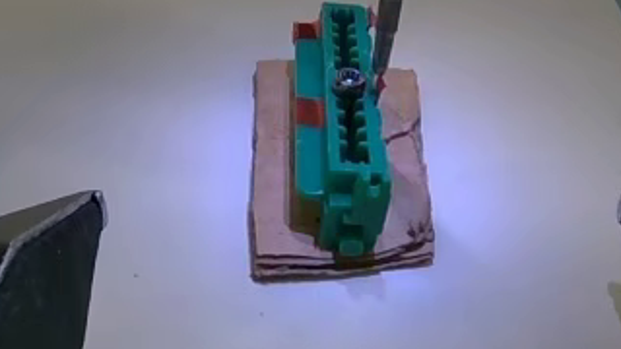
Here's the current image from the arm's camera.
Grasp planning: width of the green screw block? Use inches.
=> 0.5 inches or so.
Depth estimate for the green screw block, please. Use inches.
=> The depth is 4.0 inches.
